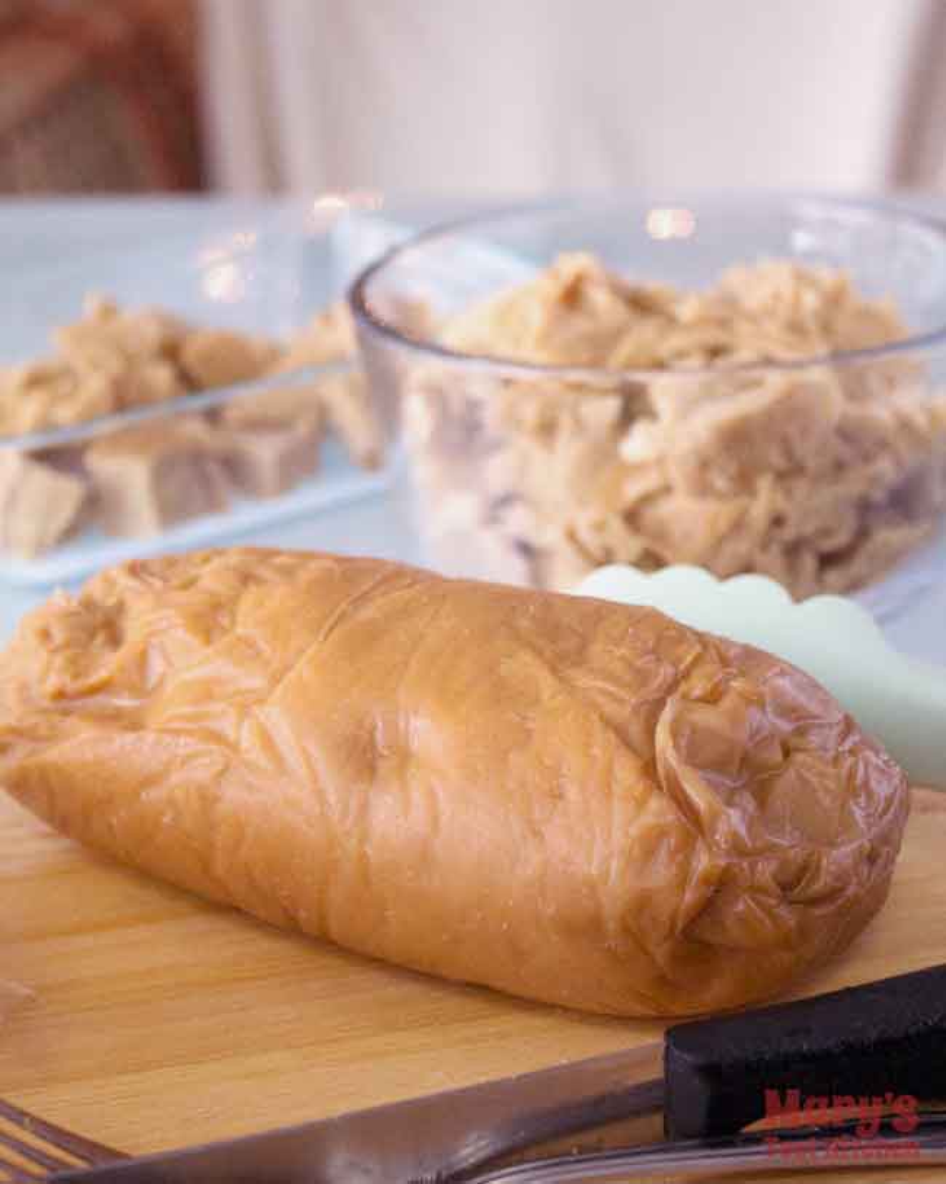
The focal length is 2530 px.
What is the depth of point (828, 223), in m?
0.612
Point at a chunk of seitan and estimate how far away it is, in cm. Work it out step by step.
Pixel: (157, 476)
Endpoints: (96, 491), (224, 459)
Size in pixels = sqrt((224 - 96)^2 + (491 - 459)^2) = 132 px
Real size: about 3.1 cm
Distance from the camera = focal length * real size / size in pixels = 2530 * 3.1 / 132 = 59.4 cm
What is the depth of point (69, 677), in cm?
45.3
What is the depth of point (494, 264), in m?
0.610
